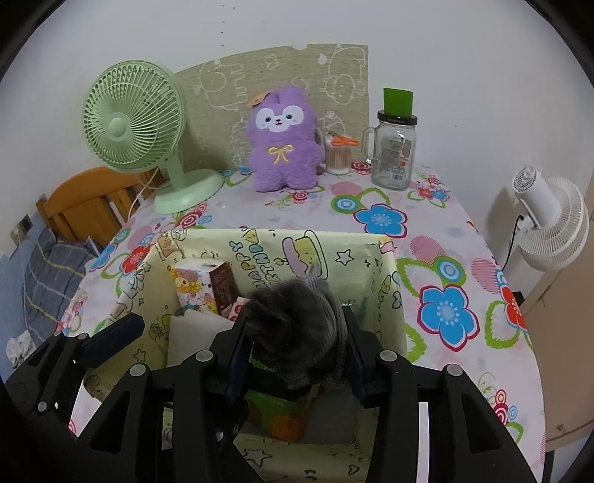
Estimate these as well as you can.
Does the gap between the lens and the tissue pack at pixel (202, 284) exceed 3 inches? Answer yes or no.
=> yes
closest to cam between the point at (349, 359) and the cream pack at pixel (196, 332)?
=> point at (349, 359)
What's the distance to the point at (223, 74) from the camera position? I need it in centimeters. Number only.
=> 36.8
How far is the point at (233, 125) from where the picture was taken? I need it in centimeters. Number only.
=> 45.9
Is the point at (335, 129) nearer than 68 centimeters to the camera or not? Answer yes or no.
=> yes
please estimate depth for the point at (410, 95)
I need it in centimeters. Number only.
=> 26.9
